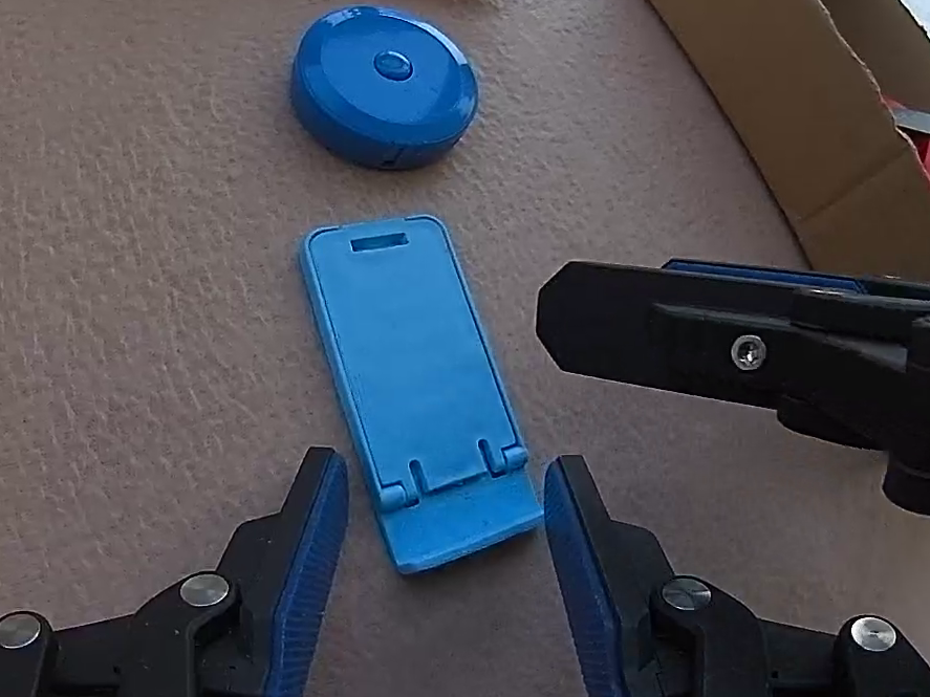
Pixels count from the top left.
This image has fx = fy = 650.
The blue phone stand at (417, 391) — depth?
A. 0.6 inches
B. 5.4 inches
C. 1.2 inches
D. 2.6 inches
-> B
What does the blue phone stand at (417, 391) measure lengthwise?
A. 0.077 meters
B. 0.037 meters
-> A
